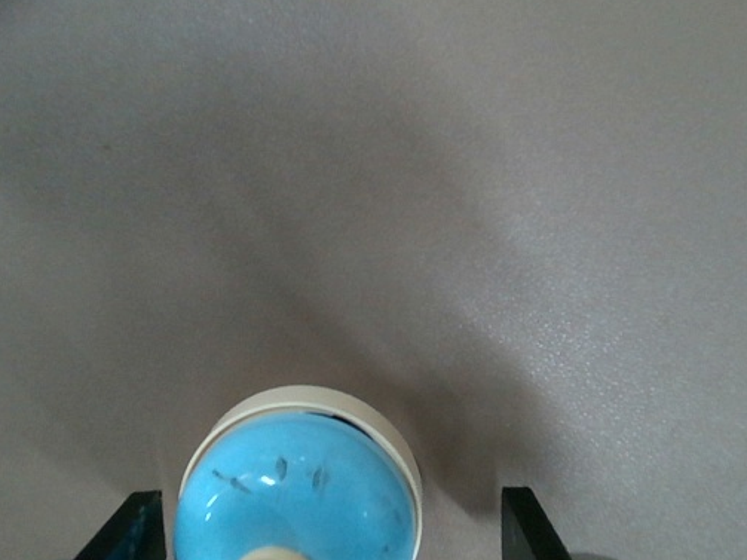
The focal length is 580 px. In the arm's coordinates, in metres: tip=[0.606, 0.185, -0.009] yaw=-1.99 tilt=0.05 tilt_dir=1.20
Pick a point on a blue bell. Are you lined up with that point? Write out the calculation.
Blue bell: at (300, 519)
Going straight down, the gripper lands at: (332, 499)
Error right in the picture ≈ -0.002 m
Error up in the picture ≈ 0.017 m, after correcting for the viewing angle (in raw pixels, the point is below the landing spot)
Picture right, in the arm's axes = (cos(yaw), sin(yaw)) = (cos(-1.99), sin(-1.99)) = (-0.407, -0.913)
Picture up, in the arm's axes = (-sin(yaw), cos(yaw)) = (0.913, -0.407)
Move = error right × picture right + error up × picture up = -0.002 × (-0.407, -0.913) + 0.017 × (0.913, -0.407) = (0.016, -0.005) m
Goal = tip + move = (0.606, 0.185) + (0.016, -0.005) = (0.622, 0.180) m
Distance to move = √(0.016² + (-0.005)²) = 0.017 m
Lined up (within 0.02 m)? 0.017 < 0.02, so yes
